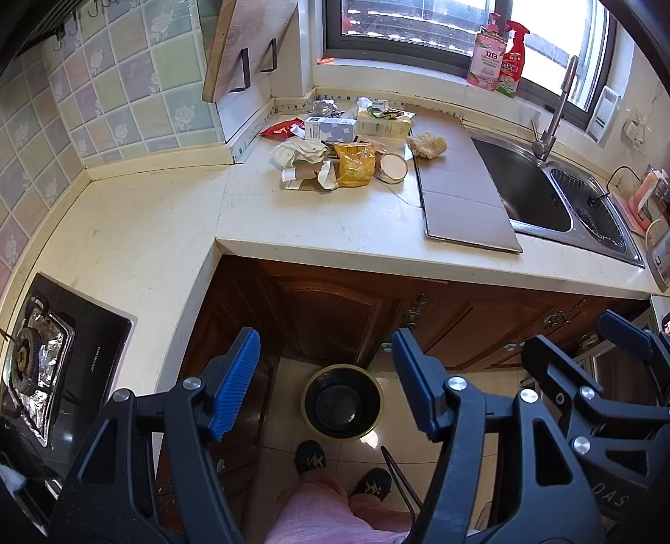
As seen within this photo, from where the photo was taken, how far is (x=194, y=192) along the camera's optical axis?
15.71 inches

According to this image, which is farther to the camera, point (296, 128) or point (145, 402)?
point (296, 128)

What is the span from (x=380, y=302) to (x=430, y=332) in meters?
0.22

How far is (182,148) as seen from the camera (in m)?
0.42

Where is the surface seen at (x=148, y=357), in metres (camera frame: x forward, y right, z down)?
(0.235, -0.215, 0.101)

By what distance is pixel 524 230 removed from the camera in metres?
0.36

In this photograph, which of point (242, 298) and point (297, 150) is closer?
point (297, 150)

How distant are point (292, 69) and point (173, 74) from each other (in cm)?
32.0

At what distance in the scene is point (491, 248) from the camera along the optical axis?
33.1 centimetres

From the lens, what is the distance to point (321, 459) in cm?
76.4

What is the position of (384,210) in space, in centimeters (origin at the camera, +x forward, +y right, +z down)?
(36.9, 7.2, -8.9)

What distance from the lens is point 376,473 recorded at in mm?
733

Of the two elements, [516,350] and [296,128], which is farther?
[516,350]

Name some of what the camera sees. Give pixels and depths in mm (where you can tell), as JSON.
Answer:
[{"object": "white-and-blue carton", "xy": [331, 127], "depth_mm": 391}, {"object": "round black bin", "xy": [342, 402], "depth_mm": 910}, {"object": "red wrapper", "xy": [282, 129], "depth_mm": 491}, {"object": "flat brown cardboard sheet", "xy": [460, 182], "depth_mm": 414}, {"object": "yellow snack bag", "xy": [355, 165], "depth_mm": 375}, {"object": "gas stove", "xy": [43, 356]}]

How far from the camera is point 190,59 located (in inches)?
10.69

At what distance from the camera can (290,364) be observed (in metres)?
0.98

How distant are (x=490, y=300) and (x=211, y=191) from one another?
533mm

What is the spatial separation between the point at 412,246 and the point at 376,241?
0.160 feet
